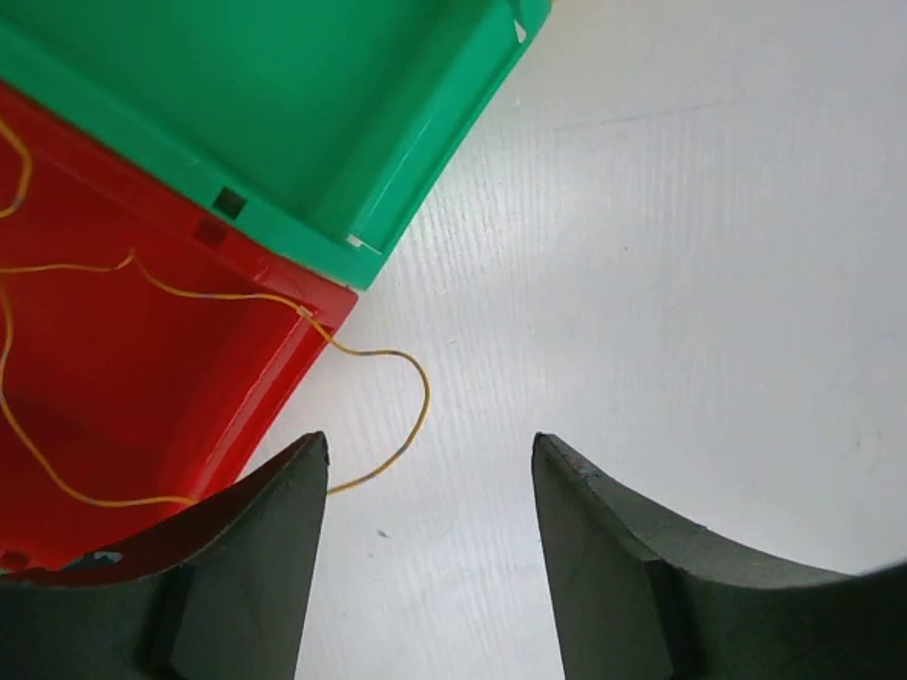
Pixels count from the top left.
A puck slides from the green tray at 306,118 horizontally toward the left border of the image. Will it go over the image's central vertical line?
no

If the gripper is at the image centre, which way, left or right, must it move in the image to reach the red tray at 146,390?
left

